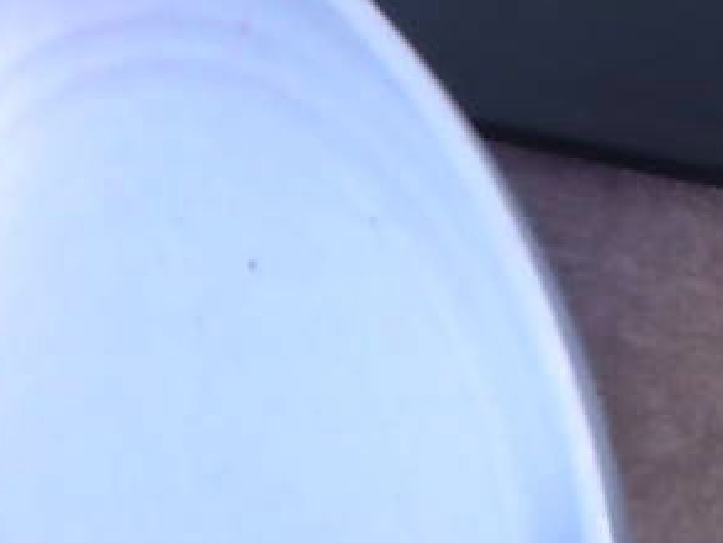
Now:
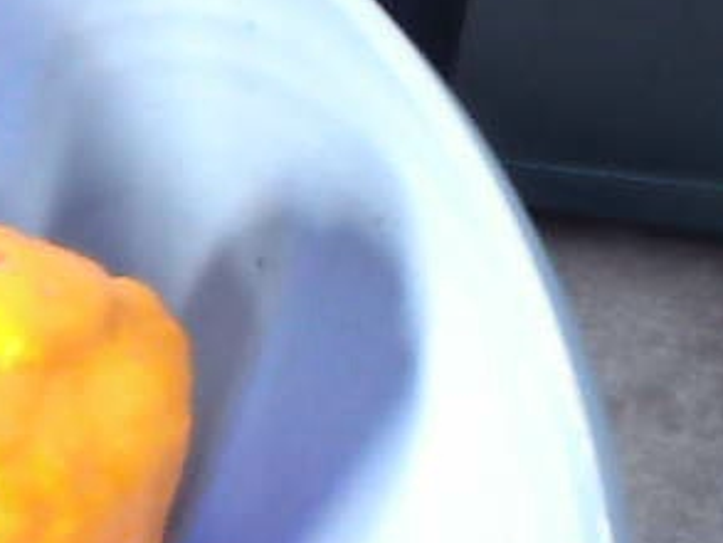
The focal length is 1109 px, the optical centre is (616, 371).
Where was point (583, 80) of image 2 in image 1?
[442, 9]
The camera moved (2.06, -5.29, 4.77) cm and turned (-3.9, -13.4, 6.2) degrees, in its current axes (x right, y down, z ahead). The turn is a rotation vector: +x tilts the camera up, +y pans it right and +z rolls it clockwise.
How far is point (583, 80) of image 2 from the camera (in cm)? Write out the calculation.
Match in image 1: (442, 9)
Lens distortion: small
With the camera's turn undone = (442, 9) rotated by (3.9, 13.4, -6.2) degrees = (659, -64)
Shift in y = -64 - 80 = -144 px
Pixels from centre = -64 - 371 = -435 px
Depth = (focal length * move down - pixels from centre * move ahead) / shift = (1109 * (-5.29) - (-435) * 4.77) / (-144) = (-5866.61 - (-2074.95)) / (-144) = -3791.66 / (-144) = 26.3 cm
